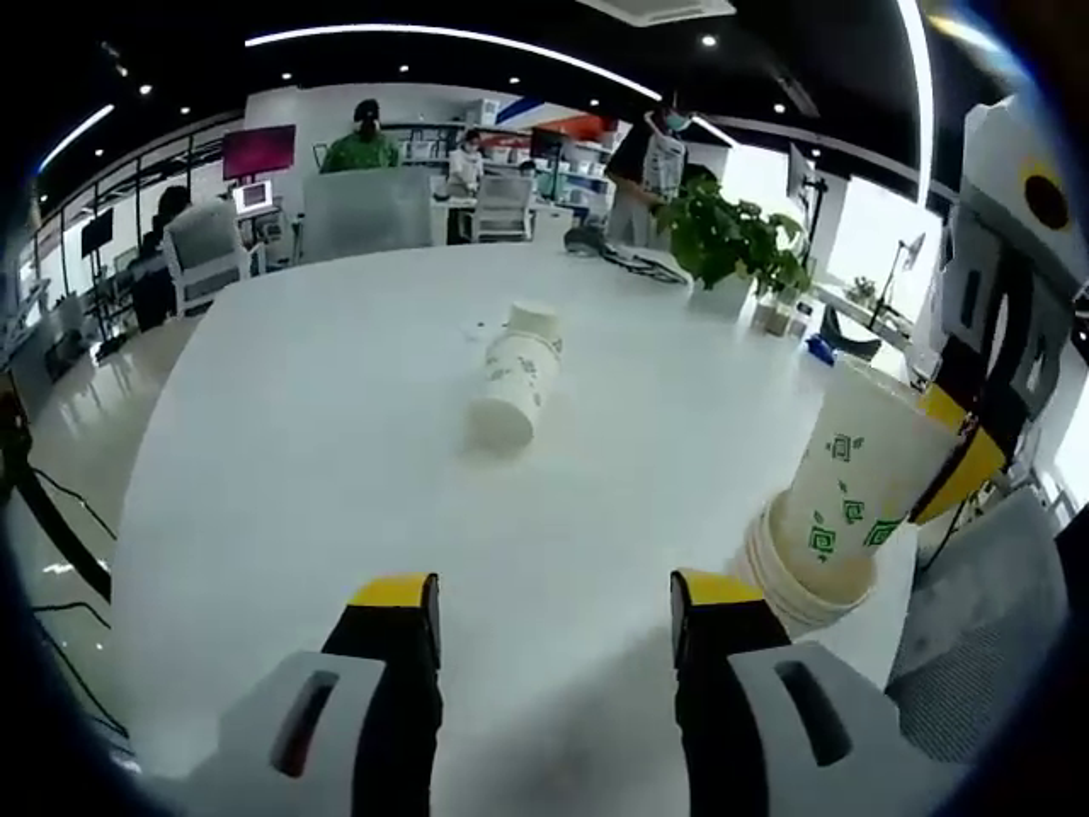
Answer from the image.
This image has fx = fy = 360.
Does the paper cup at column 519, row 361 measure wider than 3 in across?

nope

